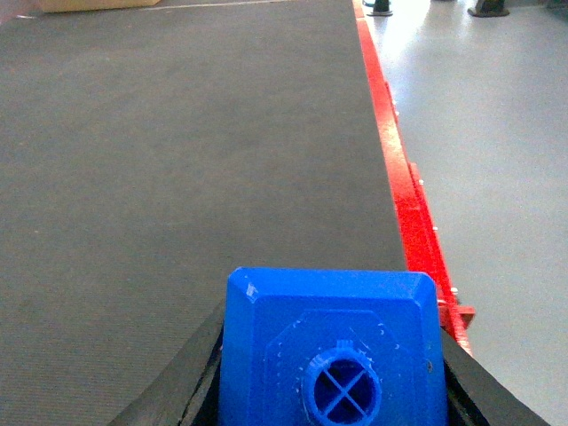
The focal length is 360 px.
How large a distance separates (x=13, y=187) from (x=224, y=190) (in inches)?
12.52

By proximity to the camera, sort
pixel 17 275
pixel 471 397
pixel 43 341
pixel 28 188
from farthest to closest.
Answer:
1. pixel 28 188
2. pixel 17 275
3. pixel 43 341
4. pixel 471 397

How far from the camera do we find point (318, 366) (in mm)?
64

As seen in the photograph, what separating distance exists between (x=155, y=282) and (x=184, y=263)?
3.5 centimetres

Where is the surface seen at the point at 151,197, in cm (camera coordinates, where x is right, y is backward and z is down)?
(-18.4, -46.9, -3.2)

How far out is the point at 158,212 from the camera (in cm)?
44.5

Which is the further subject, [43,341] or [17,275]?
[17,275]

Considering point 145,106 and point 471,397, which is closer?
point 471,397

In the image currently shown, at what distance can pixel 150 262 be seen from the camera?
38.4 cm

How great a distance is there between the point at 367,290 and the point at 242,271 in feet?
0.09

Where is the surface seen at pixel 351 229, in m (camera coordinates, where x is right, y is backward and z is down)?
(0.067, -0.398, 0.009)

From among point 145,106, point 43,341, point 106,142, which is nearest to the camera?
point 43,341

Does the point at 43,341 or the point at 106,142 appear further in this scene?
the point at 106,142

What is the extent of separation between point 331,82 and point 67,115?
0.51 m

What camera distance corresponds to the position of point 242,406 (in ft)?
0.21

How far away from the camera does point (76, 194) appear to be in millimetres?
487

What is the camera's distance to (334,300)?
0.07 m

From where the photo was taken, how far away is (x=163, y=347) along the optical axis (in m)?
0.30

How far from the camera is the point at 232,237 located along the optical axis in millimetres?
403

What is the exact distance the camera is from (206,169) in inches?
19.87

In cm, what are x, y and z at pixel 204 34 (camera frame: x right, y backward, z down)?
(-24.3, -99.6, -52.5)

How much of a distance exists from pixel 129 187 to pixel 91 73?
0.53 m

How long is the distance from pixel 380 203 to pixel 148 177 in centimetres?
31.7
